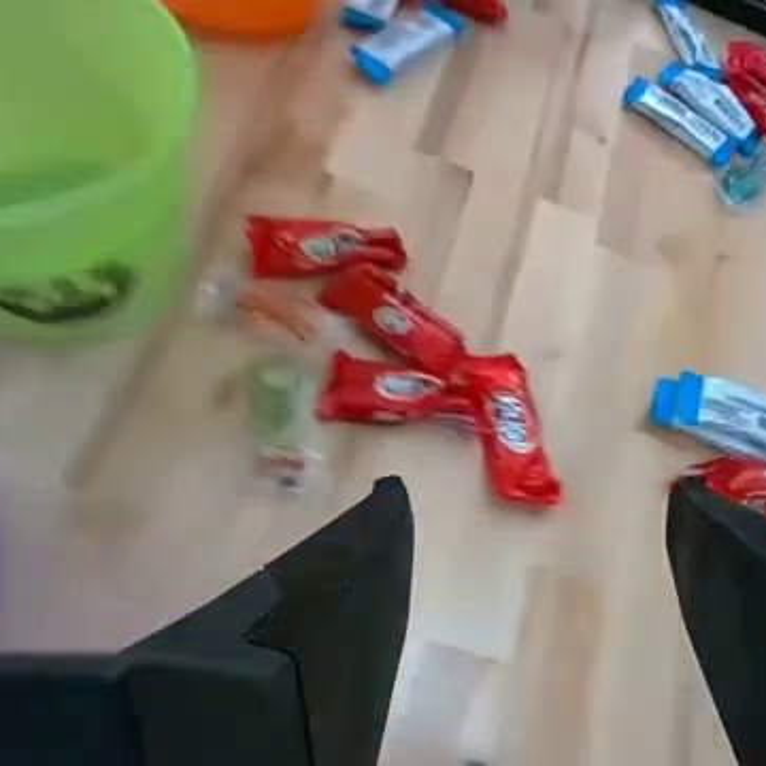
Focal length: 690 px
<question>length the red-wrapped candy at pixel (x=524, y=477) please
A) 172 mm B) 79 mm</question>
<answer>B) 79 mm</answer>
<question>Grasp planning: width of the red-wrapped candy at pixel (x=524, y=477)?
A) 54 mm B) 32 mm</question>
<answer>B) 32 mm</answer>
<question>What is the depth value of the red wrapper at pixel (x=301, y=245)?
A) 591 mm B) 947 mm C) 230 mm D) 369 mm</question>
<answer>D) 369 mm</answer>
